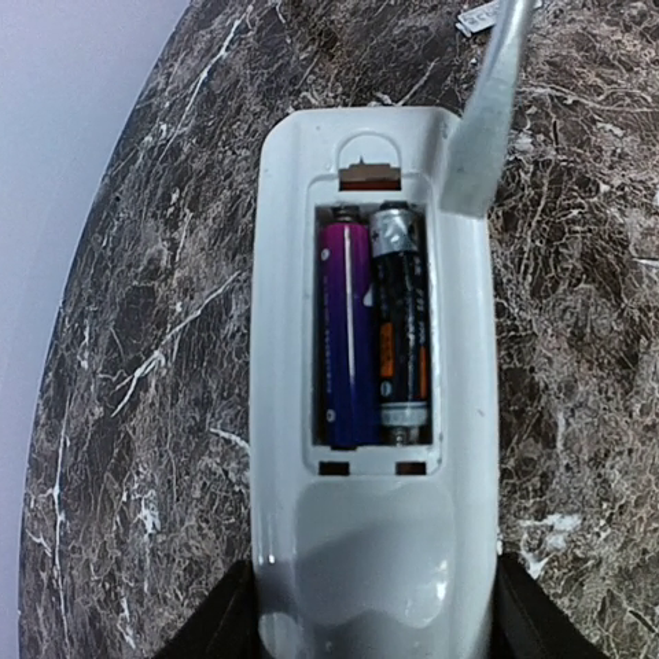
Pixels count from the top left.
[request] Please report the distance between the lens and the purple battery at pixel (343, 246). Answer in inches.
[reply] 3.6
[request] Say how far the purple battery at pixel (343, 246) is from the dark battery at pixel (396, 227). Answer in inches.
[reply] 0.4
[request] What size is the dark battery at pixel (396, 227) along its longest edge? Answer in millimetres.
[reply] 47
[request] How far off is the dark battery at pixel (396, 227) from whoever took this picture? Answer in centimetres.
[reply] 9.0
